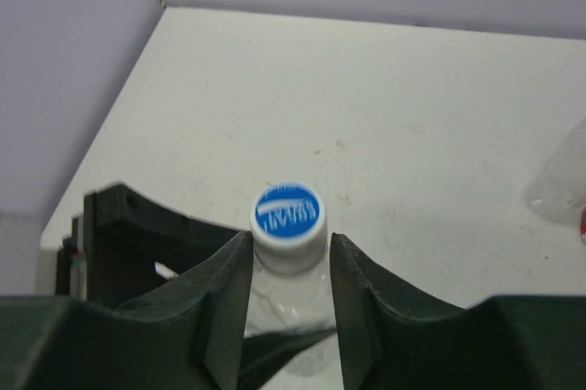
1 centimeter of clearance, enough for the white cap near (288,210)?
No
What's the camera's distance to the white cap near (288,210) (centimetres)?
13.4
